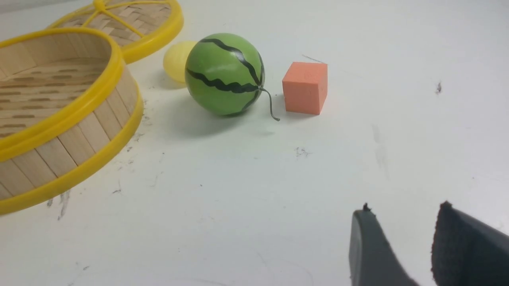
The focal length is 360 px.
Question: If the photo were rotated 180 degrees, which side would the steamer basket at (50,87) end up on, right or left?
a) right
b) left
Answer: a

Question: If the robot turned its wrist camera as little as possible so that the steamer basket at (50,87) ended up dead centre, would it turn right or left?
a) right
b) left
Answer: b

